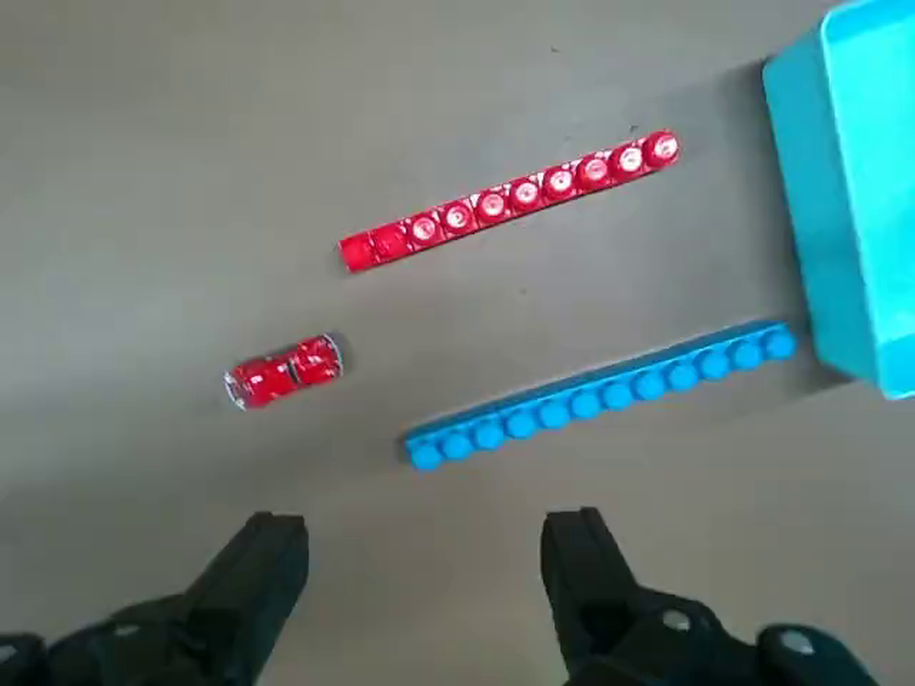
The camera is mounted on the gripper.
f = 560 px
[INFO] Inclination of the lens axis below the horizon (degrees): 80
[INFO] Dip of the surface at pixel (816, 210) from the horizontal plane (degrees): 85
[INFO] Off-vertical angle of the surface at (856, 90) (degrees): 90
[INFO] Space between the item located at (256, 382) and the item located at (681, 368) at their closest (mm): 88
